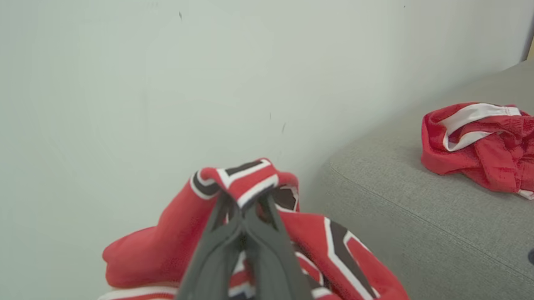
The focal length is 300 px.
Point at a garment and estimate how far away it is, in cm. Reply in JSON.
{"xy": [487, 141], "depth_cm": 41.4}
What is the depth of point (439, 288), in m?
0.400
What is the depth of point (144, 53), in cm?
44.2
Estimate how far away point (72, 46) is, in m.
0.389
